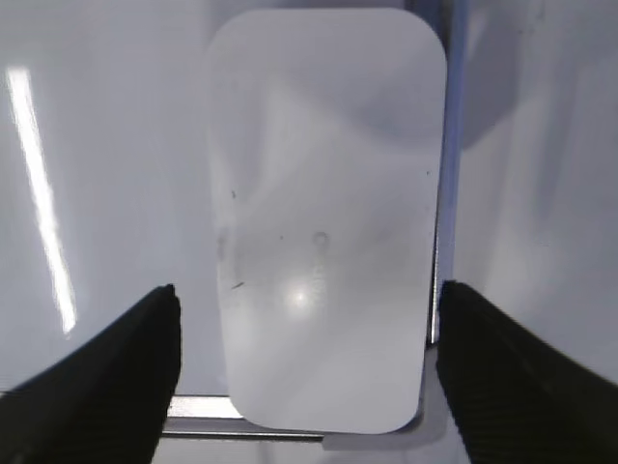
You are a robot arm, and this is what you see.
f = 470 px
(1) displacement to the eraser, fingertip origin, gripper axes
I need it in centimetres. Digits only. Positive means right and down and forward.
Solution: +1, -2, +3
